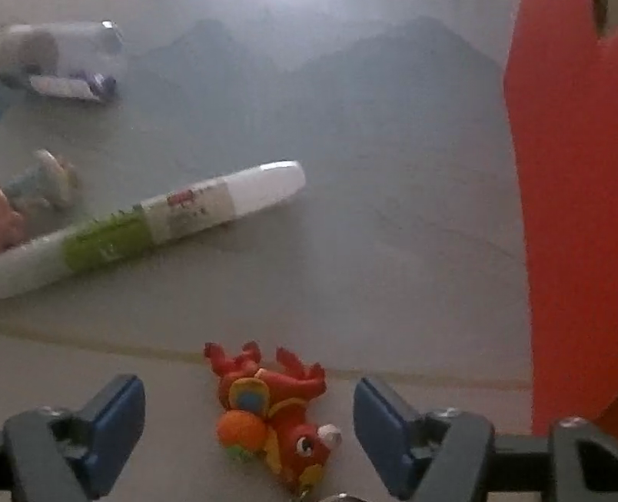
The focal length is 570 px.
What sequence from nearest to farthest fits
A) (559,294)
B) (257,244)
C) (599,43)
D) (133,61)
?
(599,43) < (559,294) < (257,244) < (133,61)

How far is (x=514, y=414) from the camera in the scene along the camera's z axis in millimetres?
173

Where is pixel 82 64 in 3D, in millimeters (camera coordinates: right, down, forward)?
(-109, -92, 254)

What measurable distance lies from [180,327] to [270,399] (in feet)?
0.159

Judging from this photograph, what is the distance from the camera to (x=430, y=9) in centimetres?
32.2

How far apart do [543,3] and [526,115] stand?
1.97 inches

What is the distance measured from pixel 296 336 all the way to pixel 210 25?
0.208 m

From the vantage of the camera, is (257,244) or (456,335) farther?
(257,244)

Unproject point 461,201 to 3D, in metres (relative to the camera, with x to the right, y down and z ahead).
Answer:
(0.062, -0.020, 0.228)

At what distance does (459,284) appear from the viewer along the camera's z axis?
20.5 centimetres

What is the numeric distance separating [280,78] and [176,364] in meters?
0.159

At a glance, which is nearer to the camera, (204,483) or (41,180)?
(204,483)

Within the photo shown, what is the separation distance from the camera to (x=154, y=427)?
173 millimetres

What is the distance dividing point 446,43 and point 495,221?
0.128 m

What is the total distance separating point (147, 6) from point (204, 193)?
7.57 inches

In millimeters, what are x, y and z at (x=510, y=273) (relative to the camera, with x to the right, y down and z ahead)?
(76, 8, 207)

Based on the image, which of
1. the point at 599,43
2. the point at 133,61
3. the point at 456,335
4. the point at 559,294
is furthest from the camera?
the point at 133,61

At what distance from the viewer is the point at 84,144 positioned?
0.255 metres

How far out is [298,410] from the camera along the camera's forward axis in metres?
0.166

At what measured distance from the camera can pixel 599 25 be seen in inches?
5.77

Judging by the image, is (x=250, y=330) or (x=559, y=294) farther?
(x=250, y=330)

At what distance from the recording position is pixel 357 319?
19.7 cm

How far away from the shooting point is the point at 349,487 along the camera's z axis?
16.1 cm
